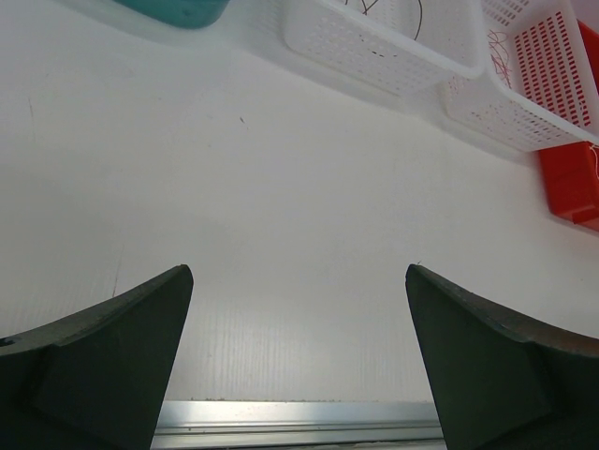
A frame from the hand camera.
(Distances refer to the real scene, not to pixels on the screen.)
Prompt: how far apart the spot at (211, 67) and the spot at (422, 121)
Response: 302 mm

Prompt: Relative to the spot at (240, 312), how far back does the spot at (211, 67) sit?
Response: 66 mm

Prompt: what is distance of the spot at (232, 394) to the camera
Response: 304 mm

Prompt: How far into the scene is the spot at (422, 121), counting from the camera?
Response: 526 mm

Prompt: Quick check: how far is the spot at (363, 268) from the spot at (240, 312)?
Response: 146 mm

Prompt: Estimate the real-world distance between the spot at (232, 394) and the spot at (165, 225).
Response: 155 mm

Prompt: I'm trying to figure out how much farther back the spot at (363, 268) is than the spot at (165, 225). Any idea?
Response: 80 mm

Prompt: How far into the scene is the spot at (226, 46), counting from the camera?
Response: 412 mm

